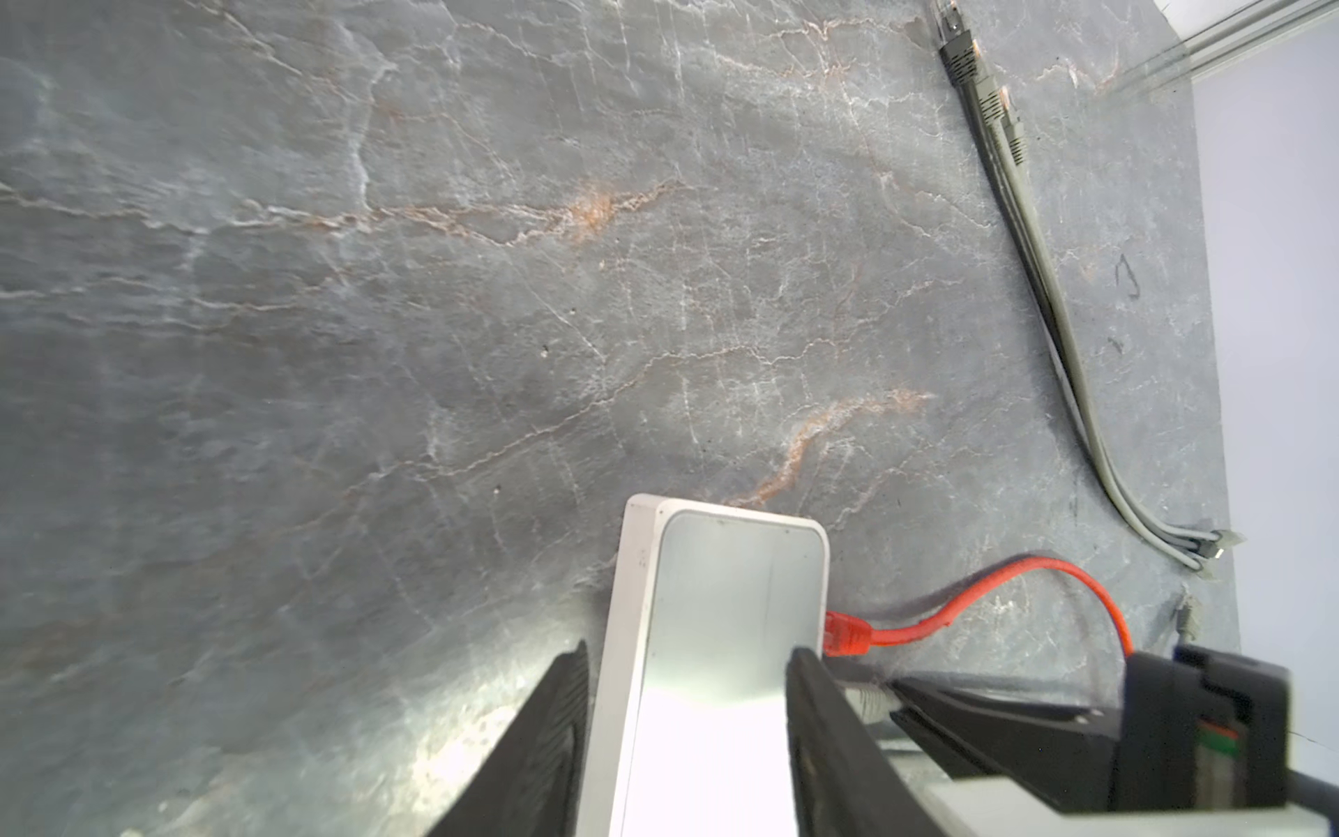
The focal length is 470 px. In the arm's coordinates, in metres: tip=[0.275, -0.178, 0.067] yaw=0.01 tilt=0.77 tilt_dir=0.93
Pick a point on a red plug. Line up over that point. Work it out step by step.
Red plug: pixel (848, 635)
Going straight down, the gripper lands at: (628, 651)
Error right in the picture ≈ 0.098 m
Error up in the picture ≈ -0.017 m, after correcting for the viewing angle (in raw pixels, the point is above the landing spot)
Picture right, in the arm's axes = (cos(yaw), sin(yaw)) = (cos(0.01), sin(0.01)) = (1.000, 0.010)
Picture up, in the arm's axes = (-sin(yaw), cos(yaw)) = (-0.010, 1.000)
Move = error right * picture right + error up * picture up = 0.098 * (1.000, 0.010) + (-0.017) * (-0.010, 1.000) = (0.098, -0.016) m
New position = tip + move = (0.275, -0.178) + (0.098, -0.016) = (0.373, -0.194) m
Distance to move = sqrt(0.098^2 + (-0.016)^2) = 0.099 m
Lined up already (within 0.02 m)? 0.099 >= 0.02, so no
